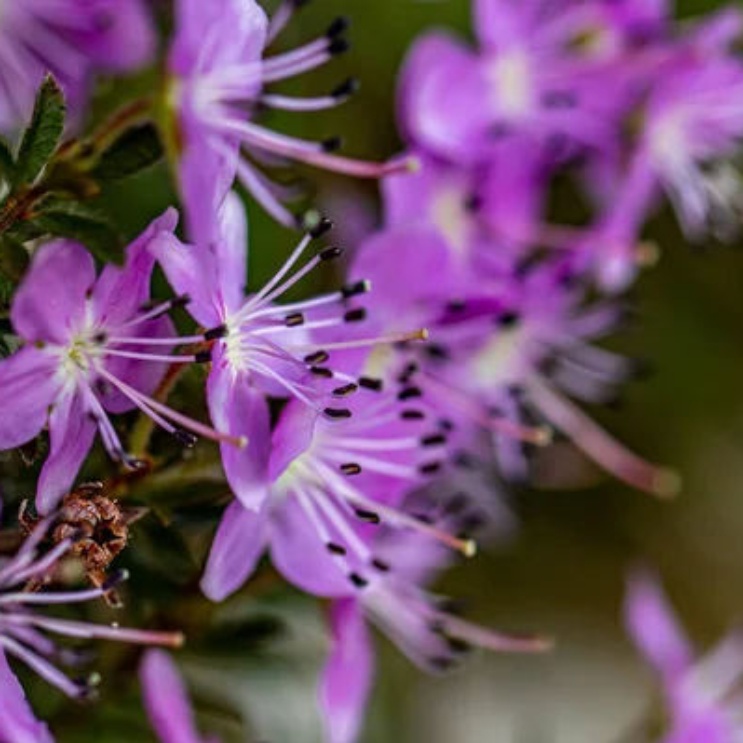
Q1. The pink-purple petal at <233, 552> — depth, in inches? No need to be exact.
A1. about 5in

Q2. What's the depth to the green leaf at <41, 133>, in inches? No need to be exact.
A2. about 5in

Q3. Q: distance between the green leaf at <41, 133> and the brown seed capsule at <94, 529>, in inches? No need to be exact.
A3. about 1in

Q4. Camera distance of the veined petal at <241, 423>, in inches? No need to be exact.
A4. about 5in

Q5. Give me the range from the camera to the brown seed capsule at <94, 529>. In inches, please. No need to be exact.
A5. about 5in

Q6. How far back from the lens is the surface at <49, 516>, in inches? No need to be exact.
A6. about 5in

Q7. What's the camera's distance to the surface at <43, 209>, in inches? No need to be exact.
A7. about 5in

